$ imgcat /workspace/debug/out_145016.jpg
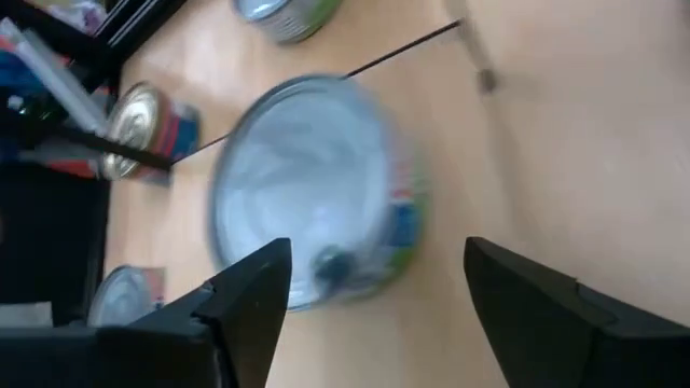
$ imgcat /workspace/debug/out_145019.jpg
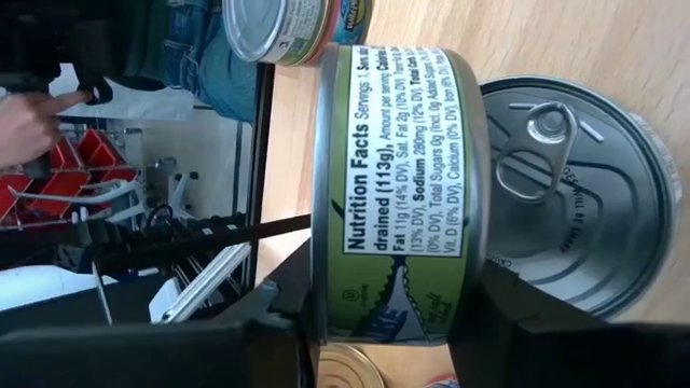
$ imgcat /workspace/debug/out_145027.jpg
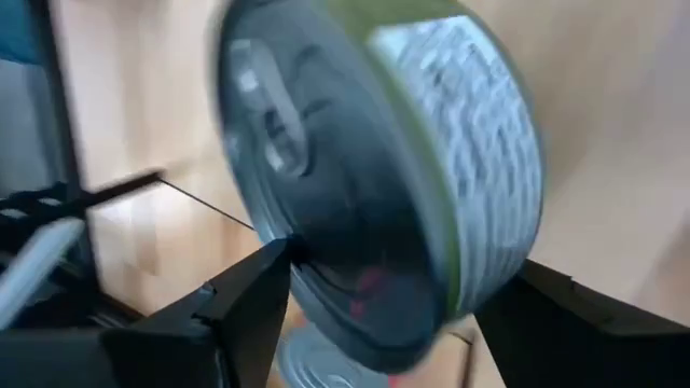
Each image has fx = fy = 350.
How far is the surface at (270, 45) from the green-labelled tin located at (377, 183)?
about 0.040 m
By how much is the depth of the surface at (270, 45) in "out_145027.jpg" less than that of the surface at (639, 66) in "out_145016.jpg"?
0.066 m
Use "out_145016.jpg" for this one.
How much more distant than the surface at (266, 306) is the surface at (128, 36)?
about 0.349 m
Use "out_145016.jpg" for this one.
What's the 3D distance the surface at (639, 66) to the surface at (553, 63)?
about 0.032 m
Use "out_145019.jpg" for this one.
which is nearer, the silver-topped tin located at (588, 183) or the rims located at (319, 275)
the rims
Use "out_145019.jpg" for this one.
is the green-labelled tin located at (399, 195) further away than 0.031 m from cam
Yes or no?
yes
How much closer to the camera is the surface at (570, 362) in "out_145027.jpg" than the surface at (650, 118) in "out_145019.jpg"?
0.059 m
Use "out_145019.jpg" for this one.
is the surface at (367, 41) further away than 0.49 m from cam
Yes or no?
no
